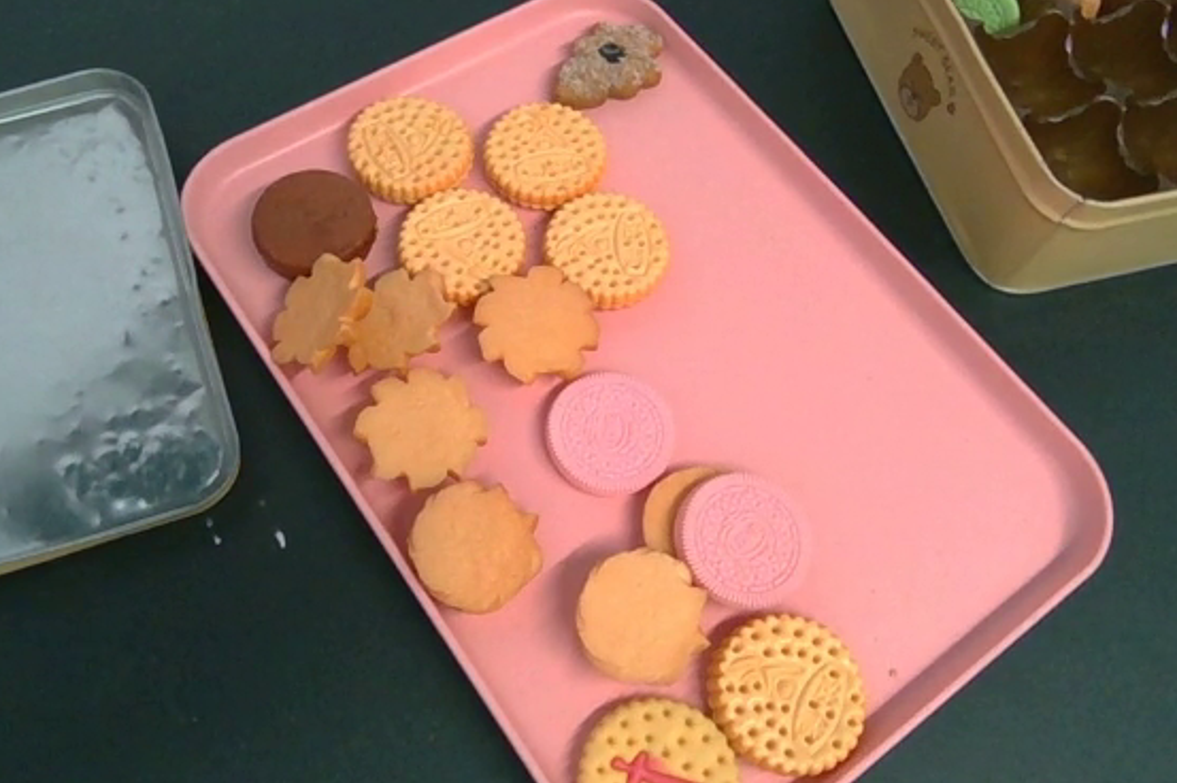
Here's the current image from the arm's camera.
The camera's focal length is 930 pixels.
**What's the minimum gripper opening that fits around the orange cookie at (409, 135)?**
about 1.8 inches

**What distance separates the green cookie at (986, 3) from the camera?**
about 14.5 inches

